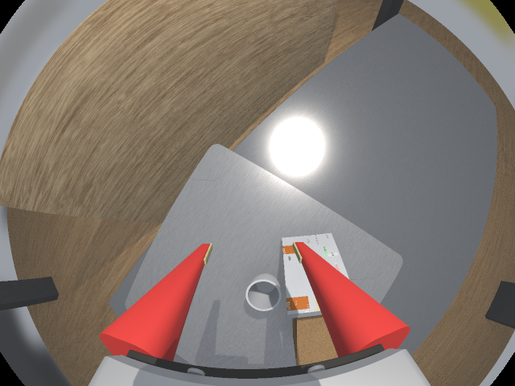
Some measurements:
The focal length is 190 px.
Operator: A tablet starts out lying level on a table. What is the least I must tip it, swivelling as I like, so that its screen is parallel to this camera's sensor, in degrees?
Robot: 11
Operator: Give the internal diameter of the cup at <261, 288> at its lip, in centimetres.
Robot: 4.2
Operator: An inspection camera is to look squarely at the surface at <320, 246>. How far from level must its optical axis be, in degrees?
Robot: 37
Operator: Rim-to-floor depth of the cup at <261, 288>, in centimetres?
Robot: 5.2
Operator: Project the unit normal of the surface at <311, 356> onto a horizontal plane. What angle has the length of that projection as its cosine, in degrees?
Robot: 90
